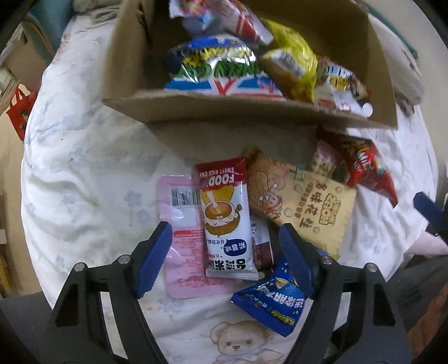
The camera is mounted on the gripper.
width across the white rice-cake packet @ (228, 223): 4 cm
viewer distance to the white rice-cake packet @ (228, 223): 13 cm
